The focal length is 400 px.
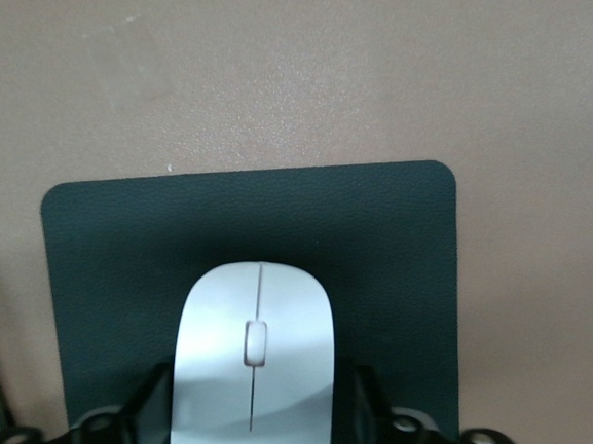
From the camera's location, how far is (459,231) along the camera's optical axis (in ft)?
0.544

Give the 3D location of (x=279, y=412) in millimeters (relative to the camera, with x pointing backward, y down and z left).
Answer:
(-139, 68, 6)

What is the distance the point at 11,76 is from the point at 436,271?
0.586 ft

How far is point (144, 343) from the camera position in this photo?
154 mm

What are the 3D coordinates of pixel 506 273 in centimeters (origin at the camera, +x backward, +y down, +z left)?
(-16.9, 2.2, -8.9)

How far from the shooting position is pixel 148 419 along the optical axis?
125 millimetres

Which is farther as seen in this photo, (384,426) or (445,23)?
(445,23)

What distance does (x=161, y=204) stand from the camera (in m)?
0.151

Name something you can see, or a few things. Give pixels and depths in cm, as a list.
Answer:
- small white oval computer mouse [253,370]: 13.9 cm

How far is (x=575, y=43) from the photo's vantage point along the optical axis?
165 millimetres

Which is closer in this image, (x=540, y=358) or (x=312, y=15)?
(x=312, y=15)

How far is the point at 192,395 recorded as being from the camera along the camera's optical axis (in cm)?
13.8

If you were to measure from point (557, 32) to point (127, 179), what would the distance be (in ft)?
0.594

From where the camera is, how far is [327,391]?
14.2cm

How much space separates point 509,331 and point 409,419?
86 mm

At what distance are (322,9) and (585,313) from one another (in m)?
0.170

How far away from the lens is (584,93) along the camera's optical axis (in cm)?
16.7
